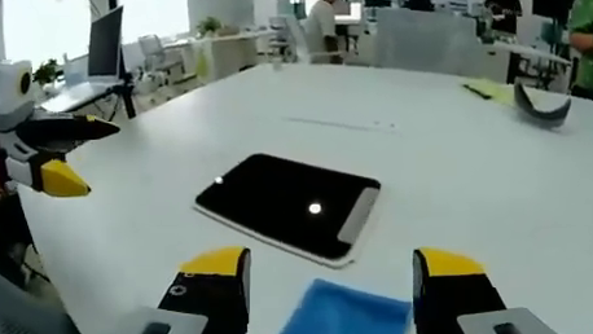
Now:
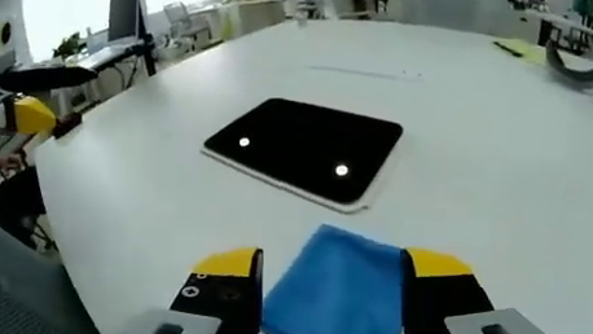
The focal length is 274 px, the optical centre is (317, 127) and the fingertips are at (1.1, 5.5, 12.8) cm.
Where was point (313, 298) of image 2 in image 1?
out of view
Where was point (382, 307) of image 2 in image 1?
out of view
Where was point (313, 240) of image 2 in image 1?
[309, 293]
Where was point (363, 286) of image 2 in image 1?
[358, 331]
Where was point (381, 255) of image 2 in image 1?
[372, 304]
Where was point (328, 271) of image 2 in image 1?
[325, 321]
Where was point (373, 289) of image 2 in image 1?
[367, 332]
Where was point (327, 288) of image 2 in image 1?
out of view
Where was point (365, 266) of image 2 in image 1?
[359, 315]
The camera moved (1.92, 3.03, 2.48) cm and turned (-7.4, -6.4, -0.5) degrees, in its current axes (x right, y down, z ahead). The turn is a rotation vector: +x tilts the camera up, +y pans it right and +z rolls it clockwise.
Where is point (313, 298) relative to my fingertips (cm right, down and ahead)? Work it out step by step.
In image 1: out of view, so can't triangulate
Depth ≈ 16.0 cm
Right of the camera ≈ -0.2 cm
Down from the camera ≈ 11.6 cm
From the fingertips = (right, down, depth) - fingertips = (-0.2, 11.6, 16.0) - (1.1, 5.5, 12.8) = (-1.3, 6.1, 3.2) cm
Between the fingers? no
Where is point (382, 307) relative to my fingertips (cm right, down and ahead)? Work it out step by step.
In image 1: out of view, so can't triangulate
Depth ≈ 14.7 cm
Right of the camera ≈ 4.3 cm
Down from the camera ≈ 11.7 cm
From the fingertips = (right, down, depth) - fingertips = (4.3, 11.7, 14.7) - (1.1, 5.5, 12.8) = (3.2, 6.2, 1.9) cm
Between the fingers? no
